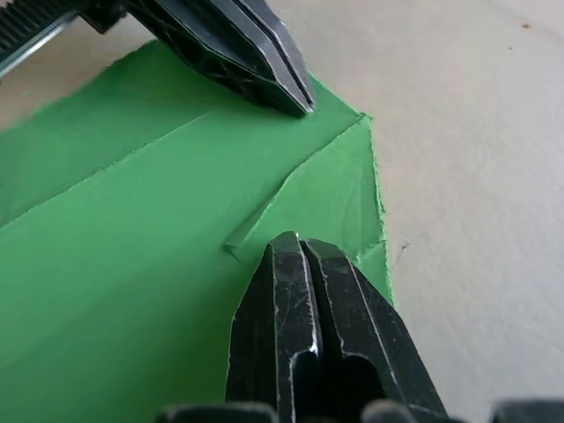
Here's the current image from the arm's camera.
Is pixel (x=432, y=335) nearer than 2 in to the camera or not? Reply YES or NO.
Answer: NO
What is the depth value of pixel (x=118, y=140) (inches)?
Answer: 4.8 in
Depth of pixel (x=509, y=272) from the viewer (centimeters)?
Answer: 10.8 cm
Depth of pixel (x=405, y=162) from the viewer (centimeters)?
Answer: 12.6 cm
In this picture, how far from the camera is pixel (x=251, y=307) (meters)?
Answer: 0.069 m
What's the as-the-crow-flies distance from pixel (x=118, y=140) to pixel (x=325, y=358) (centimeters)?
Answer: 9.8 cm
